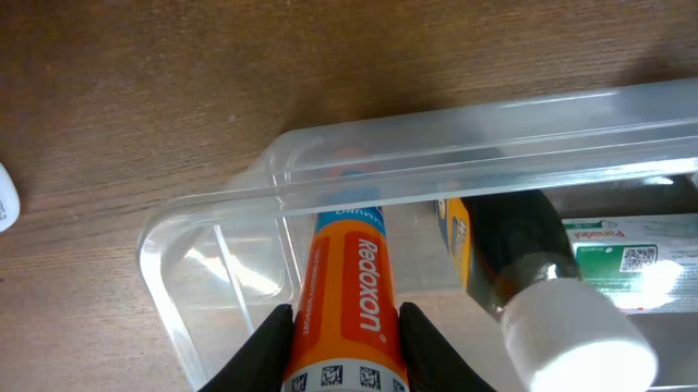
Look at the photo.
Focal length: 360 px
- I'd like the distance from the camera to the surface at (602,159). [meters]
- 0.079 m
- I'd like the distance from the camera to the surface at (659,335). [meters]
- 0.233 m
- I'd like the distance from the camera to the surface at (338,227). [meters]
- 0.109 m
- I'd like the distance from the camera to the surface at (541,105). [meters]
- 0.170 m
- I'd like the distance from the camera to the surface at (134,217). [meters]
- 0.206 m
